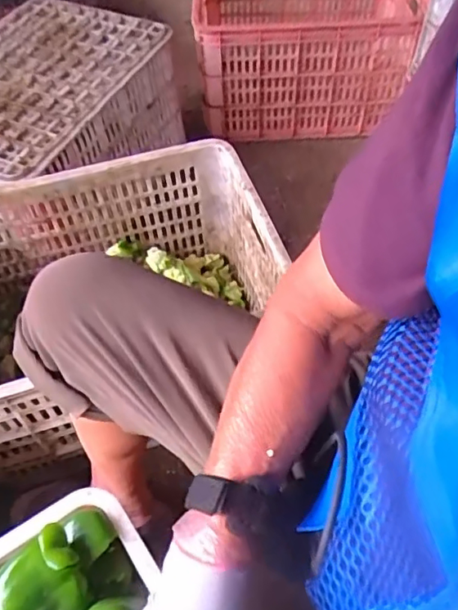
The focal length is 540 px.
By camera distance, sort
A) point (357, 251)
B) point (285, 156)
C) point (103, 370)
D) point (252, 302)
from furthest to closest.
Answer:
point (285, 156) > point (252, 302) > point (103, 370) > point (357, 251)

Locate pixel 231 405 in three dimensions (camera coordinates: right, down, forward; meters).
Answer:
(0.002, 0.069, 0.374)

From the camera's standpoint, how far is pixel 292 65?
115.7 cm

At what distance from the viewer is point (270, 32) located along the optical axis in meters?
1.098

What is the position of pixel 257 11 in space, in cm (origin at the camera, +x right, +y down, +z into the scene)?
(7.5, -77.5, 141.2)

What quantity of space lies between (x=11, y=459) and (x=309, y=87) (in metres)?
0.963

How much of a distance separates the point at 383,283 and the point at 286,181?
0.966m

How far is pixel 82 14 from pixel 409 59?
0.718 m

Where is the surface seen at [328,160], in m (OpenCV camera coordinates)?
(0.237, -0.344, 1.278)

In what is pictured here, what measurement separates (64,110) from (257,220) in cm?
44.4

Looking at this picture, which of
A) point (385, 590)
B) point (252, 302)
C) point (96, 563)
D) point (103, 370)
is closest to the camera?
point (385, 590)

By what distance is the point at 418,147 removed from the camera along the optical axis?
256mm

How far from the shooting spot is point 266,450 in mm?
354

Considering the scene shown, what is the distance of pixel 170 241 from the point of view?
102.7cm

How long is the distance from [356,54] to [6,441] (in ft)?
3.258

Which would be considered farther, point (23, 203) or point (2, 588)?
point (23, 203)

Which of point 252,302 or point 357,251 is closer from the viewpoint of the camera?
point 357,251

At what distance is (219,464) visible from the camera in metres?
0.354

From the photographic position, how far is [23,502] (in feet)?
2.699

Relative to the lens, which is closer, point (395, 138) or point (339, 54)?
point (395, 138)

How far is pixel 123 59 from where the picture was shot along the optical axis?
1.031 metres

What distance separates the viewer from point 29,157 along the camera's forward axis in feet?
2.879

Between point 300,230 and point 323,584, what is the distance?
92.6 cm
